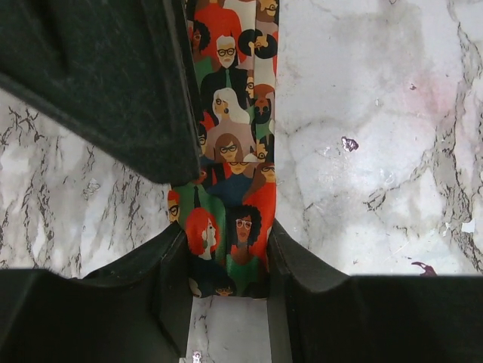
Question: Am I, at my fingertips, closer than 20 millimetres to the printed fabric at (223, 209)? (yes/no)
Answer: no

